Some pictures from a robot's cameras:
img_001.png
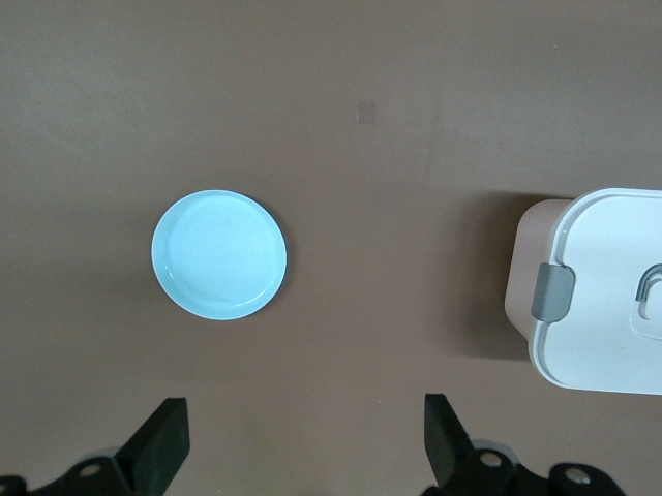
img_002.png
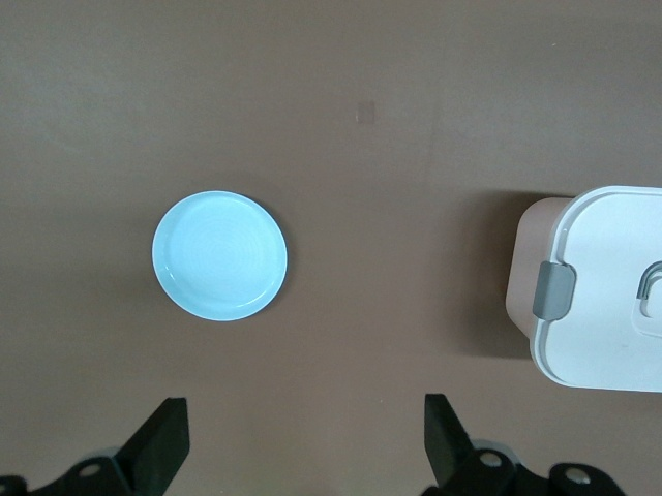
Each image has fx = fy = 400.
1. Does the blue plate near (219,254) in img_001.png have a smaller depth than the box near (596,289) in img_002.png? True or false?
False
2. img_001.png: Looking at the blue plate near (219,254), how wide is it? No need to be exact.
Roughly 7 inches
